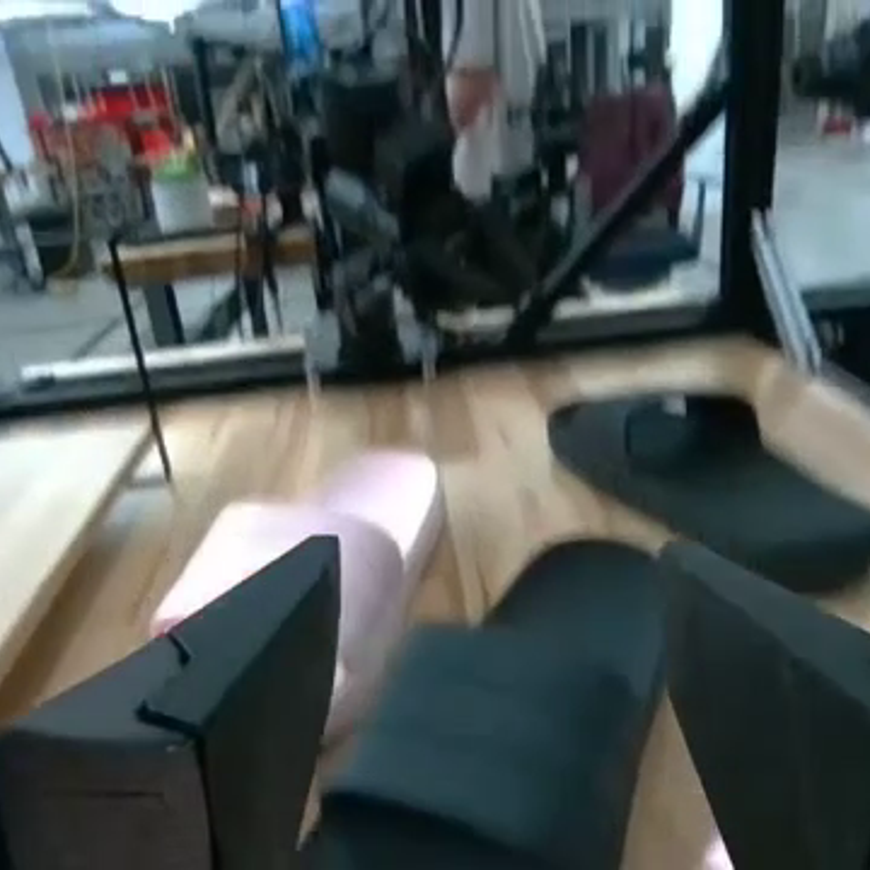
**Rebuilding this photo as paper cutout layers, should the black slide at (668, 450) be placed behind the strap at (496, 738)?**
yes

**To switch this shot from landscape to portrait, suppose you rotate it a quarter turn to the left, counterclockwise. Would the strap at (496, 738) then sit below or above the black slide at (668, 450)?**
below

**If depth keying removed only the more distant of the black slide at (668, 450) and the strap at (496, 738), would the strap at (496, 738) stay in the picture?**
yes

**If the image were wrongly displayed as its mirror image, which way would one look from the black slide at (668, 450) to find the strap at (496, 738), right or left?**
right

